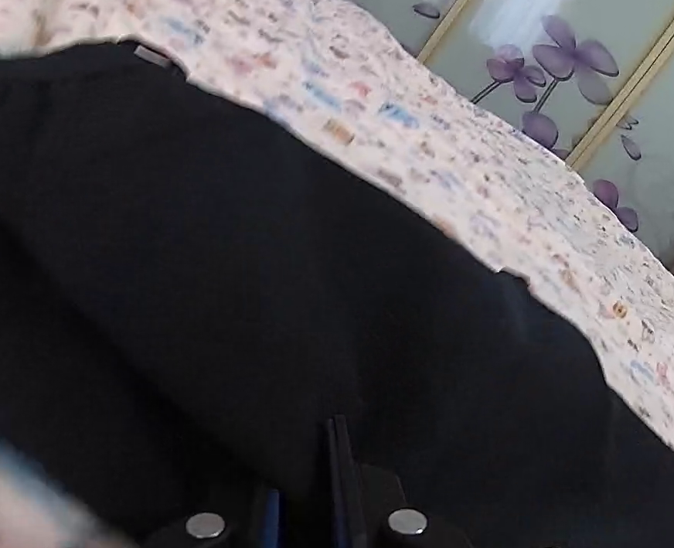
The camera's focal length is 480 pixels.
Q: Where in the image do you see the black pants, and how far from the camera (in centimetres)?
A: (231,291), 13.7 centimetres
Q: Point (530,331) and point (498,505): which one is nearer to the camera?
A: Point (498,505).
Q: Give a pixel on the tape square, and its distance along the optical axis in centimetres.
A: I can't find the tape square in this picture.
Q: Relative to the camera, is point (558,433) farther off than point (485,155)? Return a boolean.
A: False
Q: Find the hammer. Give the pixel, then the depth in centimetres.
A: The camera can't see the hammer from here.
